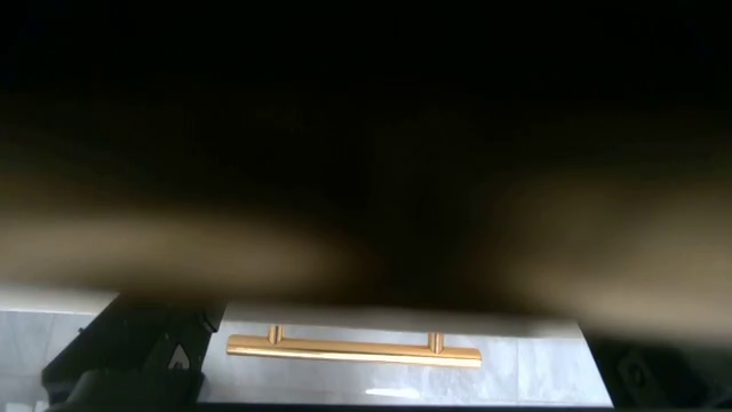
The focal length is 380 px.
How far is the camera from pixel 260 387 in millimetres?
644

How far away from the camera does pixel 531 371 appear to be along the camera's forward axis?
666 mm

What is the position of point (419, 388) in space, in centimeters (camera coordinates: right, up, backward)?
(9.6, -32.4, -65.9)

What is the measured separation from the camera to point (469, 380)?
2.170 feet

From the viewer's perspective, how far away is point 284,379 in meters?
0.643

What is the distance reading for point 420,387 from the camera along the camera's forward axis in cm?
65.9

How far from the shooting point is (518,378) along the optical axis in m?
0.665

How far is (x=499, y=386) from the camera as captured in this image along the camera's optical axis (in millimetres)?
664

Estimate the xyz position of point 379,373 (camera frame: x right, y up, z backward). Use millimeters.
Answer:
(25, -298, -660)

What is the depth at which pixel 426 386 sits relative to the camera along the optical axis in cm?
65.7

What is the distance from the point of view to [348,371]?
65.5cm

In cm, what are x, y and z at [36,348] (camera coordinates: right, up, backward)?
(-53.8, -23.5, -60.7)
